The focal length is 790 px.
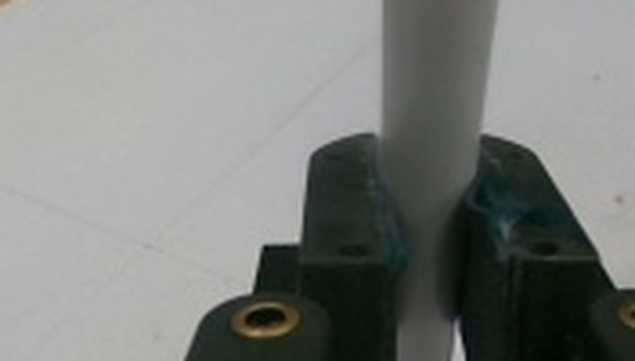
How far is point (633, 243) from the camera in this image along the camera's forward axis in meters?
0.219

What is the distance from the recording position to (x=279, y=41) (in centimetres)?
32.1

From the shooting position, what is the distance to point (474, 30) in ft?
0.276

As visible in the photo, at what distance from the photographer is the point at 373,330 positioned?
7.9 centimetres

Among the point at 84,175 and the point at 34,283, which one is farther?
the point at 84,175

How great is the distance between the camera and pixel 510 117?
274 mm

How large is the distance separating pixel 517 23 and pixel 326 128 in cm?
11.2

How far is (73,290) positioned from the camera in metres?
0.209

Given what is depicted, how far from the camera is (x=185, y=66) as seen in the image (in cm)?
30.6

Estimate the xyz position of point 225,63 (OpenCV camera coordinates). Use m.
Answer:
(-0.034, -0.044, 0.308)

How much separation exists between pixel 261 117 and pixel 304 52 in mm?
49

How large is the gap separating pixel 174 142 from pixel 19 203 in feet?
0.171

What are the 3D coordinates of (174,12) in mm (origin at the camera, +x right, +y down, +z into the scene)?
(-59, -70, 342)

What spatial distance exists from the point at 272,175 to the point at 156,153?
1.56 inches

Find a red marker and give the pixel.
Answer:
(438,146)

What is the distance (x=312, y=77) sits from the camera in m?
0.298

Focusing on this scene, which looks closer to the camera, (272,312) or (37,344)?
(272,312)
